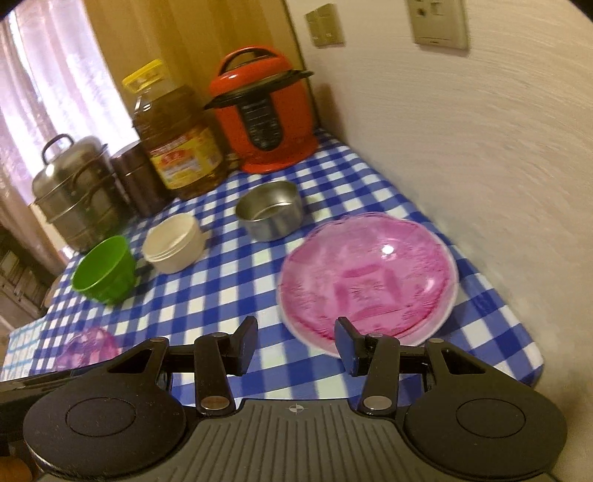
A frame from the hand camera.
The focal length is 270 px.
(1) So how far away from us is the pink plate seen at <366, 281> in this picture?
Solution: 12.6 inches from the camera.
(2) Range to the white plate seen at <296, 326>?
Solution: Roughly 10.5 inches from the viewpoint.
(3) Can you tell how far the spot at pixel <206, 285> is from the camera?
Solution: Close to 16.1 inches.
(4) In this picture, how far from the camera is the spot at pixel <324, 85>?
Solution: Around 23.0 inches.
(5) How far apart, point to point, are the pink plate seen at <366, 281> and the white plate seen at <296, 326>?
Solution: 4.1 inches
